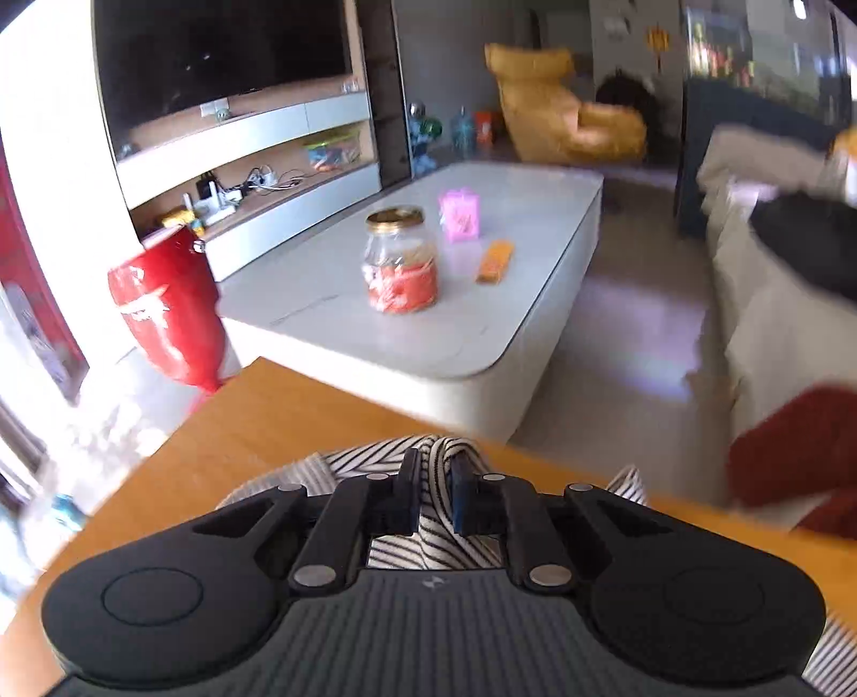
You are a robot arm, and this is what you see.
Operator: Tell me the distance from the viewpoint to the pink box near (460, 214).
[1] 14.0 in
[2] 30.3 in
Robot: 2
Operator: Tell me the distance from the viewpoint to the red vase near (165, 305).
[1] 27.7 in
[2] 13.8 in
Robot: 1
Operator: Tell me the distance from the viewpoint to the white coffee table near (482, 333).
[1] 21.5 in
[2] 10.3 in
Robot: 1
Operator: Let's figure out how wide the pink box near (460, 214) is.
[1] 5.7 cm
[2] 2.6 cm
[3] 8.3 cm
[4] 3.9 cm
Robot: 3
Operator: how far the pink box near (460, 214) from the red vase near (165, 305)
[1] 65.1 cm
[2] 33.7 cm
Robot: 1
